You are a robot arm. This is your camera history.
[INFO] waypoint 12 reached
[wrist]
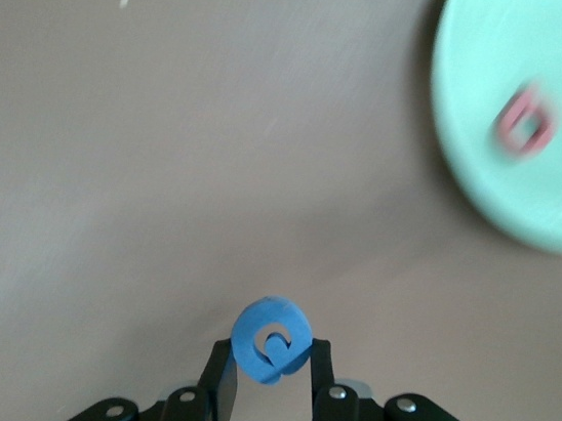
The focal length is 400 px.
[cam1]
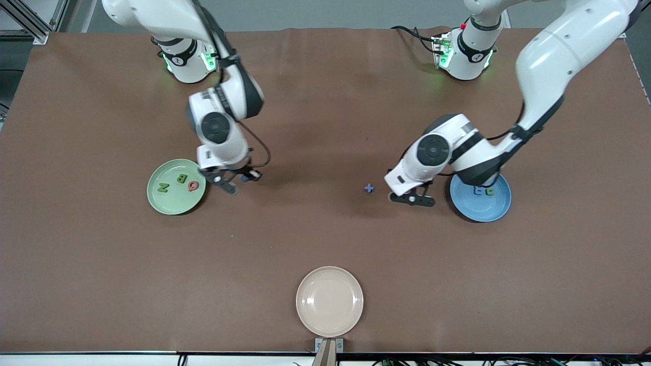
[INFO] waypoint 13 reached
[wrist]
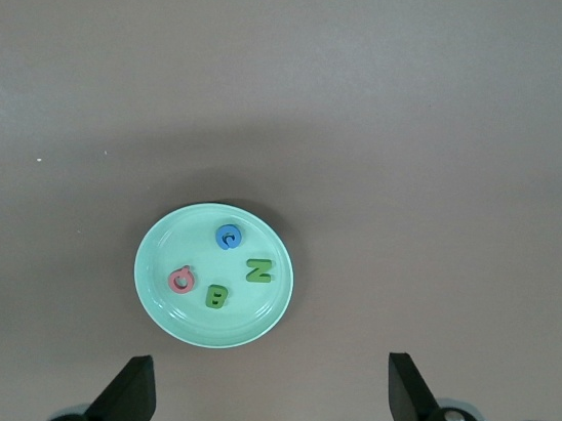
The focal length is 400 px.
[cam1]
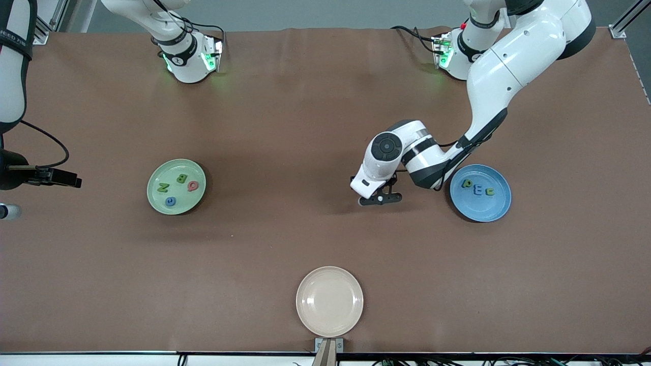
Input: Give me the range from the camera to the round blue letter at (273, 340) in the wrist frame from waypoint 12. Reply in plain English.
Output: I'd say 14.9 cm.
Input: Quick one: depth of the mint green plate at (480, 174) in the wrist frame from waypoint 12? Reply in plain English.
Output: Depth: 20.9 cm.
